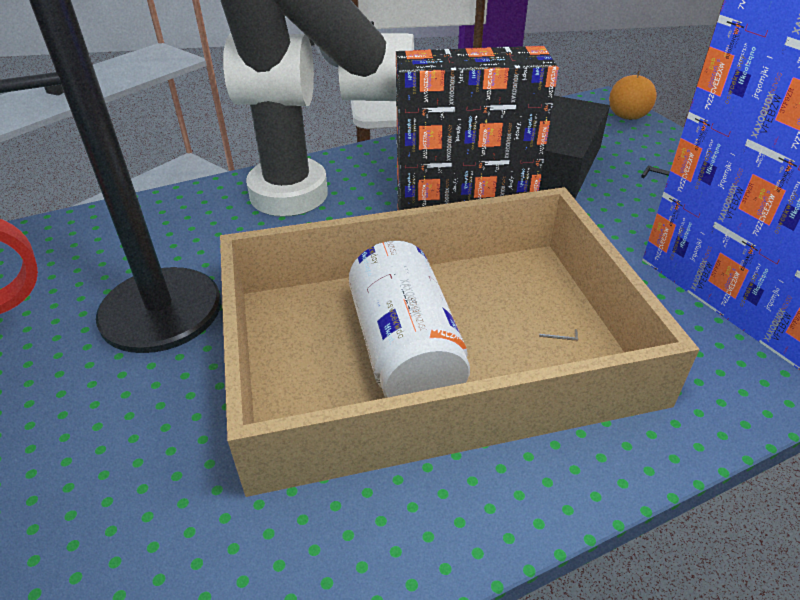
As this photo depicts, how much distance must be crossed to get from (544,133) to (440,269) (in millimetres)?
185

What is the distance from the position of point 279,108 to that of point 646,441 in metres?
0.52

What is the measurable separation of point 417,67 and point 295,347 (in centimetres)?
30.4

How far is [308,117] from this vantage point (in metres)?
2.70

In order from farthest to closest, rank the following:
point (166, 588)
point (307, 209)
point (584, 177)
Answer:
point (584, 177), point (307, 209), point (166, 588)

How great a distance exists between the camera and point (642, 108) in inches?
37.60

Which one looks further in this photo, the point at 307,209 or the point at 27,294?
the point at 307,209

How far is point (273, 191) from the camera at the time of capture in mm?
774

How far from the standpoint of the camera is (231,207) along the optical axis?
811mm

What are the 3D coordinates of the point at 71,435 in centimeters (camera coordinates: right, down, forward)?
(-28.6, 11.8, 54.2)

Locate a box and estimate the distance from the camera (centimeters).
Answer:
[471,122], 65.3 centimeters

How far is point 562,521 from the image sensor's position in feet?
1.57

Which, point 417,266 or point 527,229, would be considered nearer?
point 417,266

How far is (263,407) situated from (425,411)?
165mm

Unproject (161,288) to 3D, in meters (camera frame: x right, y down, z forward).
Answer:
(-0.242, -0.012, 0.630)

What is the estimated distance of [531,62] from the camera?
62.9 centimetres

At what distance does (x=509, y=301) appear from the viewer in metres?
0.66

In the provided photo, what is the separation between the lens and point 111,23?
10.584 ft
